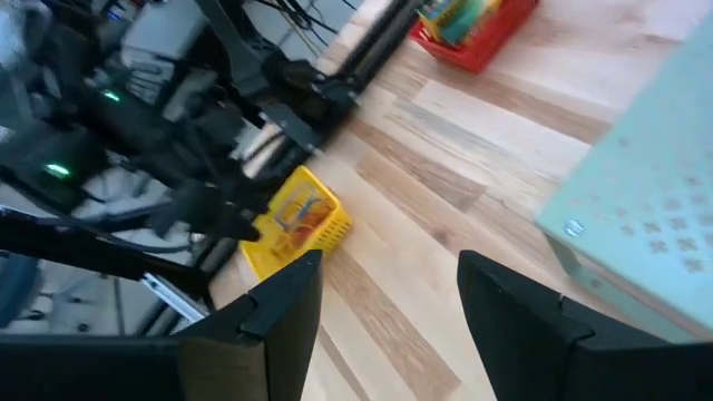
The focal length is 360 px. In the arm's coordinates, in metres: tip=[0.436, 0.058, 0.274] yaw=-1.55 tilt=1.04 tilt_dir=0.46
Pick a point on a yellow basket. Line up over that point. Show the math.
Yellow basket: pixel (305, 223)
Going straight down, the gripper lands at: (563, 361)
Offset right in the image ~ -0.285 m
Offset up in the image ~ 0.203 m
Image right, in the arm's axes = (cos(yaw), sin(yaw)) = (cos(-1.55), sin(-1.55)) = (0.021, -1.000)
Image up, in the arm's axes = (-sin(yaw), cos(yaw)) = (1.000, 0.021)
Move = offset right * image right + offset up * image up = -0.285 * (0.021, -1.000) + 0.203 * (1.000, 0.021) = (0.197, 0.289) m
Goal = tip + move = (0.436, 0.058) + (0.197, 0.289) = (0.633, 0.347) m
Length of the move = sqrt(0.197**2 + 0.289**2) = 0.350 m
Lined up before moving (within 0.02 m)? 0.350 >= 0.02, so no
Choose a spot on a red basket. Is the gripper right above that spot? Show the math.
Red basket: pixel (471, 56)
Going straight down, the gripper lands at: (563, 361)
Offset right in the image ~ -0.005 m
Offset up in the image ~ 0.347 m
Image right, in the arm's axes = (cos(yaw), sin(yaw)) = (cos(-1.55), sin(-1.55)) = (0.021, -1.000)
Image up, in the arm's axes = (-sin(yaw), cos(yaw)) = (1.000, 0.021)
Move = offset right * image right + offset up * image up = -0.005 * (0.021, -1.000) + 0.347 * (1.000, 0.021) = (0.347, 0.012) m
Goal = tip + move = (0.436, 0.058) + (0.347, 0.012) = (0.783, 0.070) m
Length of the move = sqrt(0.347**2 + 0.012**2) = 0.347 m
Lined up (within 0.02 m)? 0.347 >= 0.02, so no
